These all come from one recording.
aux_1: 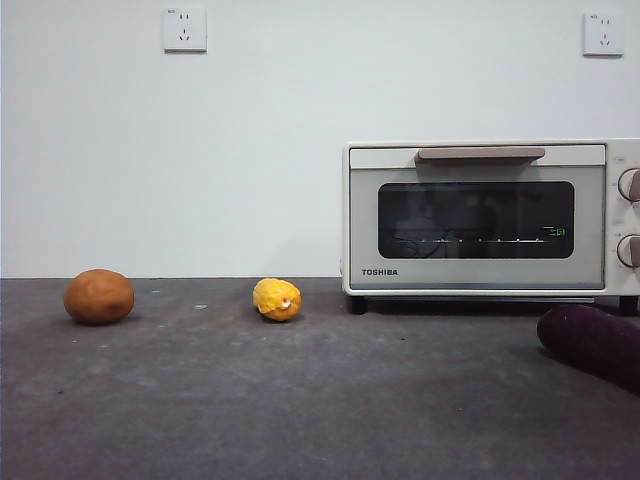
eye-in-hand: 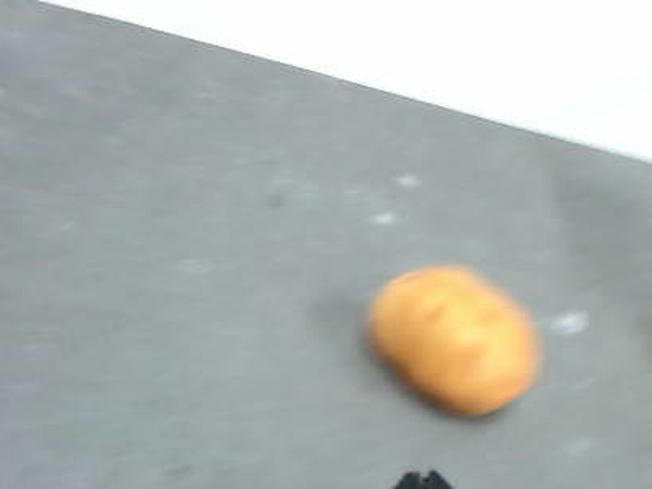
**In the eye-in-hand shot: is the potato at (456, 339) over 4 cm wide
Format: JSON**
{"answer": true}

